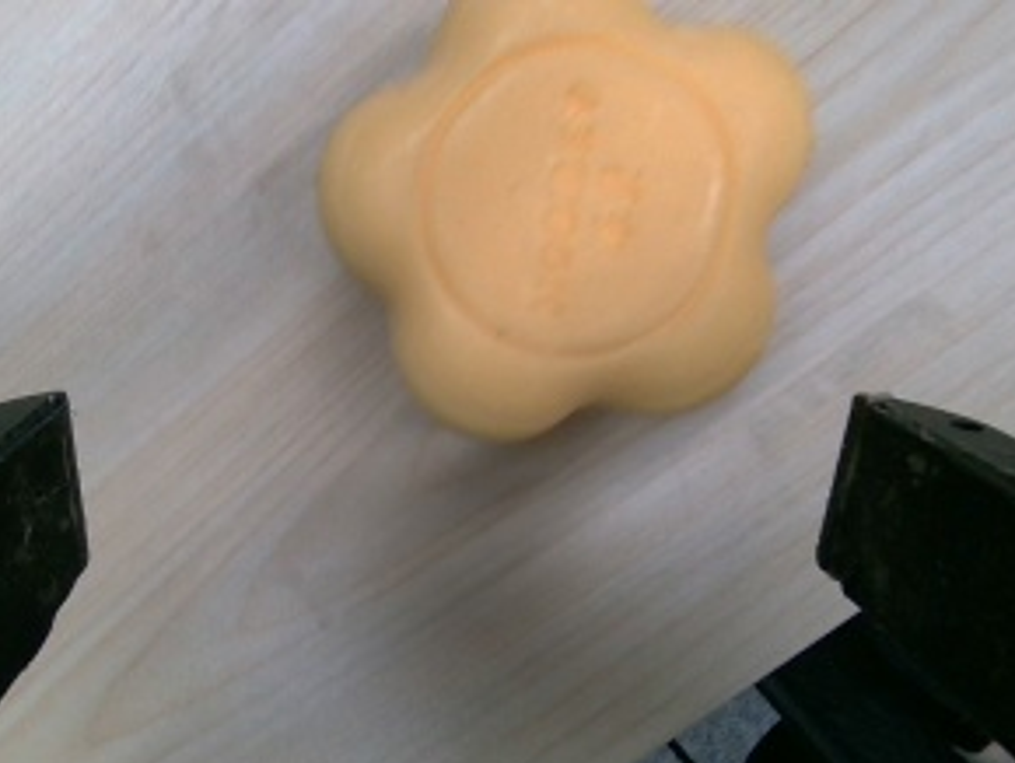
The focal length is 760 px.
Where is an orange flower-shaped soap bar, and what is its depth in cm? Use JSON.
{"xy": [561, 183], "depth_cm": 9.3}
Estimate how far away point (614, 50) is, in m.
0.092
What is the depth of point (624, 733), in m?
0.145
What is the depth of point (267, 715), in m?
0.148
